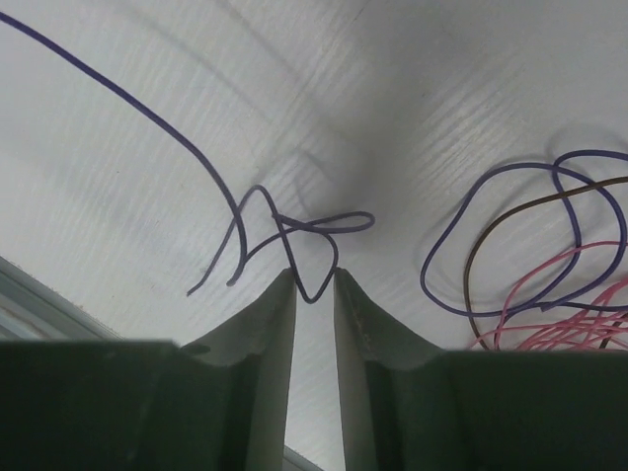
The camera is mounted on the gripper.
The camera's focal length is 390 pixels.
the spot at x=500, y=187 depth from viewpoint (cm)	15
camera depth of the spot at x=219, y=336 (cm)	8
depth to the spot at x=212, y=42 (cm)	14
